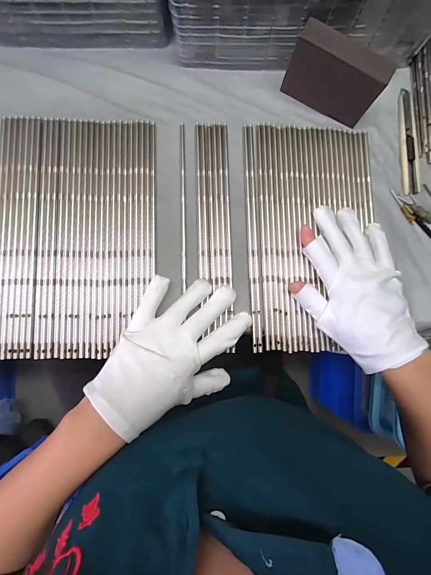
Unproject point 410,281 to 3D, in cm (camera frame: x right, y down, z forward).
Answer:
(21.8, -0.6, 33.5)

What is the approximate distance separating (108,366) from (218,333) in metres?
0.107

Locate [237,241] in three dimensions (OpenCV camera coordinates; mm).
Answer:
(24, -51, 330)

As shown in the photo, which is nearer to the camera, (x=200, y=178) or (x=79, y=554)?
(x=79, y=554)

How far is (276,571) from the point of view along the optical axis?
0.150m

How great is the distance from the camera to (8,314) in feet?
0.986

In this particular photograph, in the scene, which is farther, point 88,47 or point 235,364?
point 235,364

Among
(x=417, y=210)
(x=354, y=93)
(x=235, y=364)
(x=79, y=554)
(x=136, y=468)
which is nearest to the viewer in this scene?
(x=79, y=554)

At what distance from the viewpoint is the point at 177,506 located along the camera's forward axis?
19.2 cm

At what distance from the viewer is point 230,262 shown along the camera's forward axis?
32.7cm

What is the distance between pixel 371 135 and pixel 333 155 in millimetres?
52

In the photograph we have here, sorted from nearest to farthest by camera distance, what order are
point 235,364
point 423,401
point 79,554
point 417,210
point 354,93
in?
1. point 79,554
2. point 423,401
3. point 354,93
4. point 417,210
5. point 235,364

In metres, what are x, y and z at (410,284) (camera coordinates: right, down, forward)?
(0.218, -0.004, 0.334)

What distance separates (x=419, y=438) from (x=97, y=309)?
0.341 meters

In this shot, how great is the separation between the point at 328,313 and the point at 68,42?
406mm

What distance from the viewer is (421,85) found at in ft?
1.138

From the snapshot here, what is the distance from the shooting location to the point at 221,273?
323mm

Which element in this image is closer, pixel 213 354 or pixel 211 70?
pixel 213 354

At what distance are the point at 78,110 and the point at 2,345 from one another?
0.262 meters

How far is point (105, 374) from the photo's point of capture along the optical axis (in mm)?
264

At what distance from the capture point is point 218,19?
0.954 feet

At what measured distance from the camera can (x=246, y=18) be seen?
290mm

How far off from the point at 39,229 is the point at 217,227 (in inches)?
7.41
